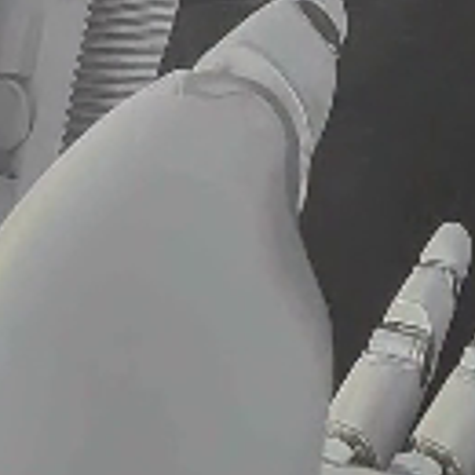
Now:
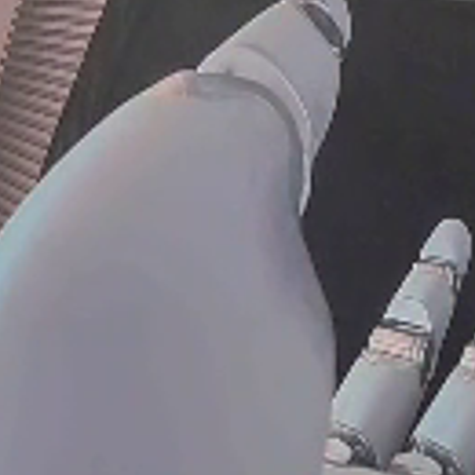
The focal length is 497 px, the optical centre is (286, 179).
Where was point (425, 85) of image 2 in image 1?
out of view
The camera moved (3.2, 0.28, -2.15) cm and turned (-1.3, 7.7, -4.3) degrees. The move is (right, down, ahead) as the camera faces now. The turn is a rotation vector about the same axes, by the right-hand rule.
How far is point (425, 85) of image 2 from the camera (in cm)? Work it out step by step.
In image 1: out of view, so can't triangulate
Depth ≈ 67.8 cm
